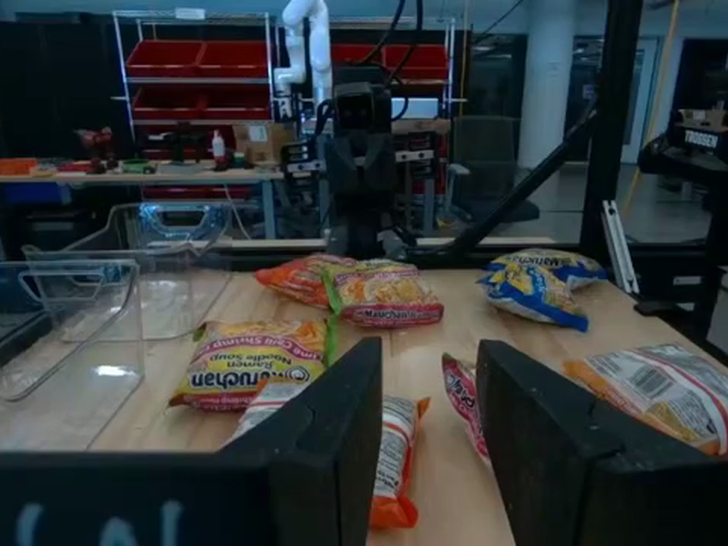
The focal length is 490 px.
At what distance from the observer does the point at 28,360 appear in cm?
51.0

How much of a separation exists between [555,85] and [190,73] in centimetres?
351.7

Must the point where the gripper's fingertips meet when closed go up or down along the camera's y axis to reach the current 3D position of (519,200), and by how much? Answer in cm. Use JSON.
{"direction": "up", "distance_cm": 13.1}

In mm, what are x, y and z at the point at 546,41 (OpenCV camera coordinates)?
(1815, -2294, 4762)

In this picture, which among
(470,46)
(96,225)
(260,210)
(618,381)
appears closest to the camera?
(618,381)

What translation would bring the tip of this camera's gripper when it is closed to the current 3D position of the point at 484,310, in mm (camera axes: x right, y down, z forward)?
(136, 27, 504)

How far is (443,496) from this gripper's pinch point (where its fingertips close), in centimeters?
25.2

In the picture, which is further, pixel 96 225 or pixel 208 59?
pixel 208 59

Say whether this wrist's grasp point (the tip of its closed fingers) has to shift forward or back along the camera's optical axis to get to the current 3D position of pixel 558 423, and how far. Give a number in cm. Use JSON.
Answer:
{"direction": "back", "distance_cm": 4.3}

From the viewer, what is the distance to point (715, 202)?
2.552 ft

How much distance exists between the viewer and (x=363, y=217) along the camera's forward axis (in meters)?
0.747

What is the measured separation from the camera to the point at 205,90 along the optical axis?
4.548m

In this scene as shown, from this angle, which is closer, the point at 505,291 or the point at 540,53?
the point at 505,291

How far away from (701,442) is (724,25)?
5.710m

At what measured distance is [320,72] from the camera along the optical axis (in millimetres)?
2589

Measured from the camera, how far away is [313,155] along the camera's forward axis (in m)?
0.625

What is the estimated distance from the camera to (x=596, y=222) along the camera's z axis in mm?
751

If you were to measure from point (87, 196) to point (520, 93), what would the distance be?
4.025m

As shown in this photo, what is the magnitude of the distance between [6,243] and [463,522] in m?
3.208

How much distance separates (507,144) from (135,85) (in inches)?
127.74

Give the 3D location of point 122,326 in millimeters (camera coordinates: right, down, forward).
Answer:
(-276, 62, 576)

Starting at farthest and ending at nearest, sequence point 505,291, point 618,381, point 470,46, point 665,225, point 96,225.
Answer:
point 470,46
point 665,225
point 96,225
point 505,291
point 618,381

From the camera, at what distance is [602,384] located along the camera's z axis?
40.9cm

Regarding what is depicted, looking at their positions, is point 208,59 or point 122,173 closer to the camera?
point 122,173

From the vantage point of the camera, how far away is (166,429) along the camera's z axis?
399 millimetres

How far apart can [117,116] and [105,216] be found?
1649 millimetres

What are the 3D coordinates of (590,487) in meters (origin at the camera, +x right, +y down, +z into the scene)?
(0.028, 0.026, 0.058)
